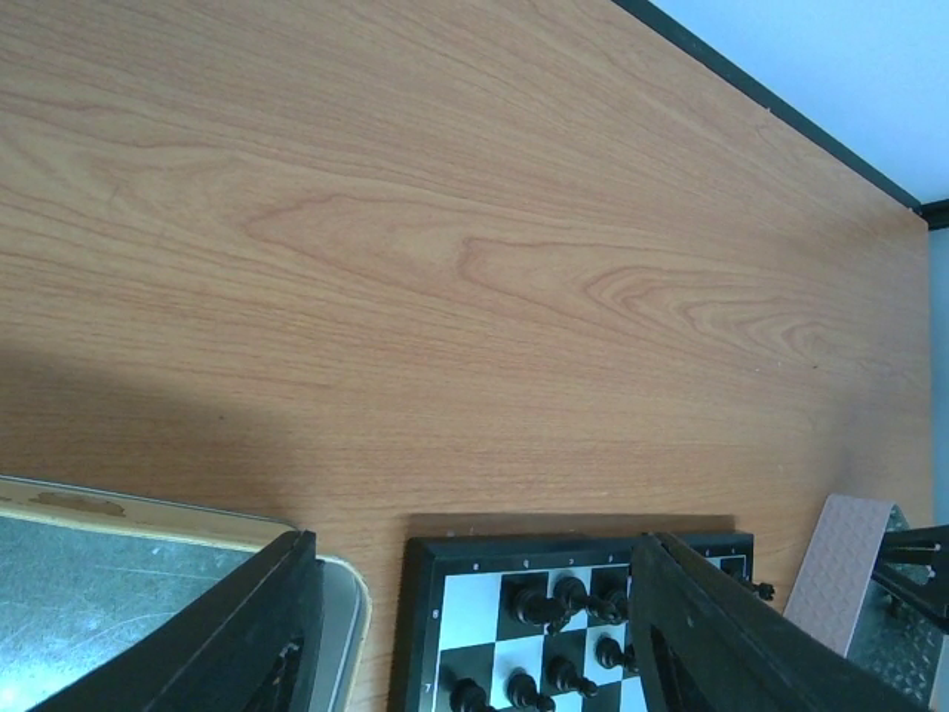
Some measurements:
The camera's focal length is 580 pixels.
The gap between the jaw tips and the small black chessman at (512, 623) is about 21.3 cm.
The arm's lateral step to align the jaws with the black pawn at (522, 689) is 2.3 cm right.
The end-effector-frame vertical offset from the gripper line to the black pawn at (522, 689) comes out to 19.0 cm down.
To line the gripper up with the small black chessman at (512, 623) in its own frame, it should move 1.8 cm right and 16.6 cm down.
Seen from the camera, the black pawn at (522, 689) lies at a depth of 27.8 cm.
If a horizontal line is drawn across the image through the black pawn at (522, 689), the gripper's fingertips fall above it.
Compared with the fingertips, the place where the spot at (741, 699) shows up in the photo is lower.
